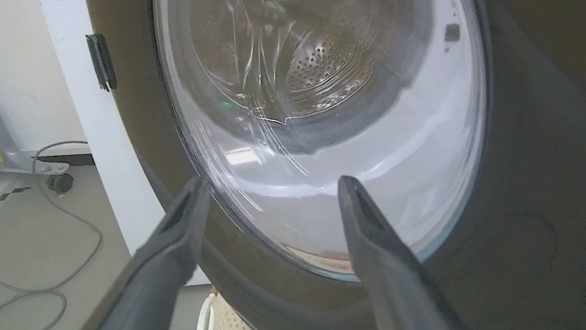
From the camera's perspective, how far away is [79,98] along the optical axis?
40.2 cm

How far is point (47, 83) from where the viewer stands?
877mm

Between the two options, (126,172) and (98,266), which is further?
(98,266)

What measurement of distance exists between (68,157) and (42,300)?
0.519 meters

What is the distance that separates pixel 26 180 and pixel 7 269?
37.5 cm

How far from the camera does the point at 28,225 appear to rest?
81.1cm

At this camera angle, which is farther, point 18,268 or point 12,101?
point 12,101

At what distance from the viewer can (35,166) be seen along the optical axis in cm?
94.5

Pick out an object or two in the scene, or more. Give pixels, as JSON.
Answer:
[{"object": "door", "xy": [554, 201]}]

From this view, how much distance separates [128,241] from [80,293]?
8.97 inches

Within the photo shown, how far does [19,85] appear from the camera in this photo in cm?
86.8

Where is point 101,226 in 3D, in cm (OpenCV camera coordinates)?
(-49.4, 15.8, 80.5)

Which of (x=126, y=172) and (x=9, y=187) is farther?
(x=9, y=187)

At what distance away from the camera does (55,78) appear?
2.850ft

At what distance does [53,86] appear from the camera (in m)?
0.883

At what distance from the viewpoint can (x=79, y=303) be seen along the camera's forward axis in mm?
625

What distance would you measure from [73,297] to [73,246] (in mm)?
160

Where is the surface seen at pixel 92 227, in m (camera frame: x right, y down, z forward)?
(-0.517, 0.161, 0.802)
